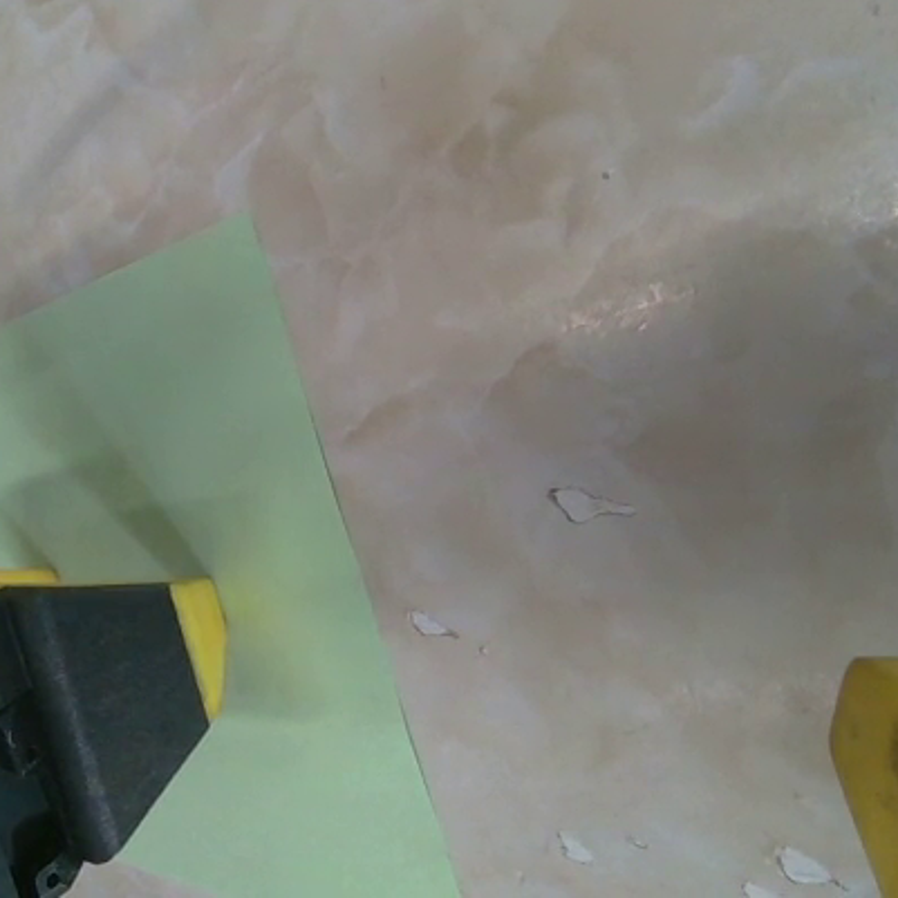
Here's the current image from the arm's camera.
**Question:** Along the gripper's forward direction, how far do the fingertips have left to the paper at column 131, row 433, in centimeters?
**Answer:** 14.8 cm in the pointing direction.

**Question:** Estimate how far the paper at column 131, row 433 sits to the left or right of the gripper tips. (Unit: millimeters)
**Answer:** Roughly 75 mm to the left for the paper at column 131, row 433.

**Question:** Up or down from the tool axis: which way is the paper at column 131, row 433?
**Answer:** For pointing at the paper at column 131, row 433, the required vertical shift in gripper coordinates is down.

